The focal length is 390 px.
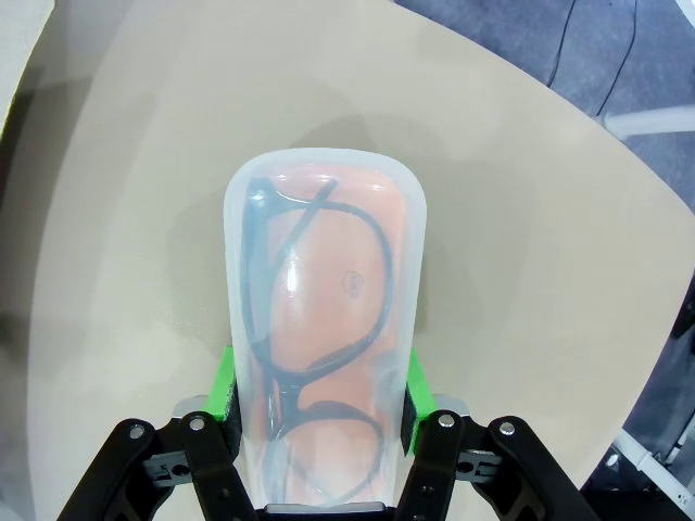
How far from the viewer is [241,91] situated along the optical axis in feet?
0.45

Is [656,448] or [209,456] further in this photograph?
[656,448]

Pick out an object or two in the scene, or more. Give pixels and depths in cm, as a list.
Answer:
- pink case (326, 315): 11.2 cm

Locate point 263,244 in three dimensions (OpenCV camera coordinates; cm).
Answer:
(-2.3, -0.7, 10.6)

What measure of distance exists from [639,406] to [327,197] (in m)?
1.83

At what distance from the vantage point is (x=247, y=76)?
0.14 metres

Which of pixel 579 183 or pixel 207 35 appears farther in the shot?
pixel 579 183

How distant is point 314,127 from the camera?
0.466 ft

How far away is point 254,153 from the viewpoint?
14.2 cm

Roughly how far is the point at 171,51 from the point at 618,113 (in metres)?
1.40

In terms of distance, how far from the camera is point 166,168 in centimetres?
14.0

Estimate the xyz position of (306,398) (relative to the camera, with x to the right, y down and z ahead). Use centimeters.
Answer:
(-1.3, 4.1, 11.9)

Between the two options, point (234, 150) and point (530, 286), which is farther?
point (530, 286)

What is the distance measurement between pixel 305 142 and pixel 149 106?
2.61 inches

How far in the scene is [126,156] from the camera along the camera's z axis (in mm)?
137

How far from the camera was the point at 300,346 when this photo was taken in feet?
0.37

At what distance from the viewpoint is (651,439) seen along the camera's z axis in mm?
1349

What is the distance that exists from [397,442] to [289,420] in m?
0.04
